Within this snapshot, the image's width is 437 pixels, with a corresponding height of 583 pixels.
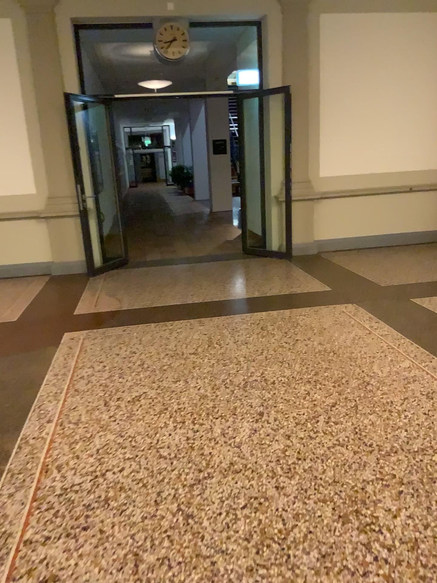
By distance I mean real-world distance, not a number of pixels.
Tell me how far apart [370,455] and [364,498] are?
32 centimetres

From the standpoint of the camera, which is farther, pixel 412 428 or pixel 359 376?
pixel 359 376

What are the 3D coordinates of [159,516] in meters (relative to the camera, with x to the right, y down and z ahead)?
(-0.24, 0.97, 2.02)

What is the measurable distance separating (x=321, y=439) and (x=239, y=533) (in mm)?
758

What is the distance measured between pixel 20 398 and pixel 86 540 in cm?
142

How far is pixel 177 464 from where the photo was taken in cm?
236

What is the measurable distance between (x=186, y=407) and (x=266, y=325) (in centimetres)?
148

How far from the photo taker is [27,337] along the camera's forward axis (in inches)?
164

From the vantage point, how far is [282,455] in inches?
93.7

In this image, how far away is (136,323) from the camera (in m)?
4.40

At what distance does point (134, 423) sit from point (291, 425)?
0.88 meters

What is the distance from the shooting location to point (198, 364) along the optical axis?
350cm

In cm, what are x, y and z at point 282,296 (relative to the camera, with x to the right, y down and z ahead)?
(66, 11, 493)

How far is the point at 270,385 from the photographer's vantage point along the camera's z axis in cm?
312

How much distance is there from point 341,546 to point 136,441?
1.18 meters

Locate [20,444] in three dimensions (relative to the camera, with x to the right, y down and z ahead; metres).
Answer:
(-1.06, 0.85, 2.60)

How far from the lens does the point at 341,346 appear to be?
144 inches

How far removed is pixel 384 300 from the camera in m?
4.60

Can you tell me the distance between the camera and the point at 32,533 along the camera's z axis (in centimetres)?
198
